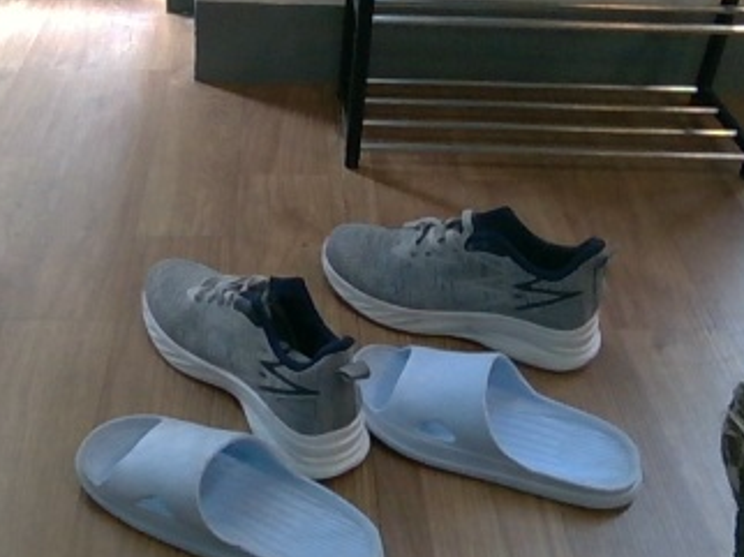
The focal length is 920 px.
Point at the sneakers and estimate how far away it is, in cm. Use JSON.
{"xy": [255, 359], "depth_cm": 73.2}
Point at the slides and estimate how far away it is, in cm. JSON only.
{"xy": [229, 507], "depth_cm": 64.7}
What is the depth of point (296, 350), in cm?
73.0
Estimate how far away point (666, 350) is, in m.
0.826
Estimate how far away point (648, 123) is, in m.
1.190
